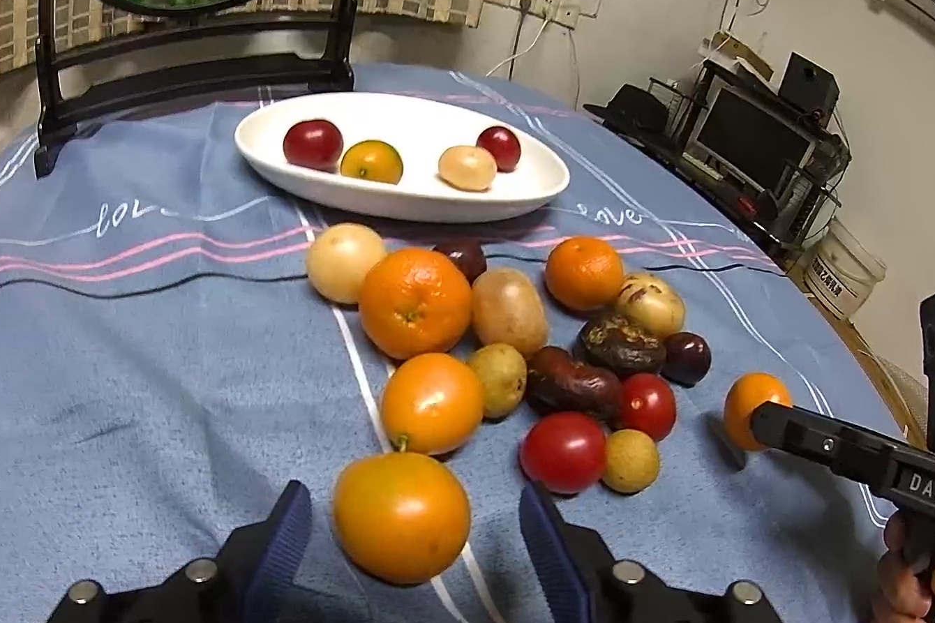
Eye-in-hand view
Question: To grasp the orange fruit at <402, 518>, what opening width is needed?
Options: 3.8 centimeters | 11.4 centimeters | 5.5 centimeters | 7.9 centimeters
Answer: 3.8 centimeters

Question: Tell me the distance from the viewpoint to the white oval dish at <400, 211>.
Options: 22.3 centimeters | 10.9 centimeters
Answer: 22.3 centimeters

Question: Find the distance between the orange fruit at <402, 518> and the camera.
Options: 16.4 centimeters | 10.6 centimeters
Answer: 10.6 centimeters

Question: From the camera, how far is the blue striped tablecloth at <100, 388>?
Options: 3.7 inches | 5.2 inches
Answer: 5.2 inches

